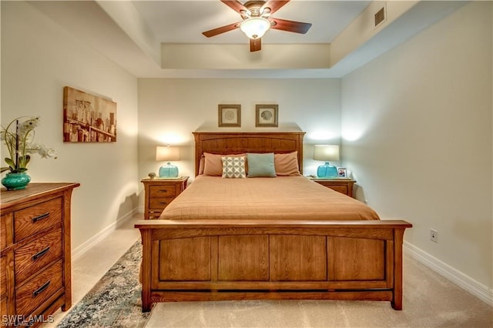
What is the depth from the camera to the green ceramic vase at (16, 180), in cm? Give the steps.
Edges: (1, 182), (30, 180)
Physical size across the line of sight ≈ 18.4 cm
Size in the image = √((30 − 1)² + (182 − 180)²) = 29 px
Focal length ≈ 250 px
Depth = focal length × physical size ÷ size in the image = 250 × 18.4 ÷ 29 = 158.6 cm
